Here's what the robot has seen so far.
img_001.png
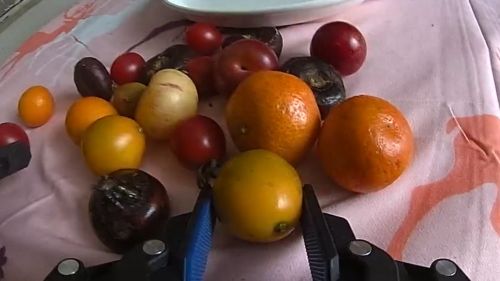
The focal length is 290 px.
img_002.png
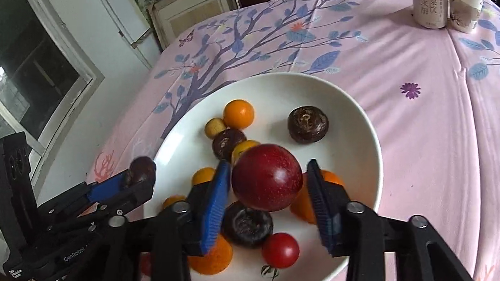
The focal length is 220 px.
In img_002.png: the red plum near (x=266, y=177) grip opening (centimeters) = 3.8
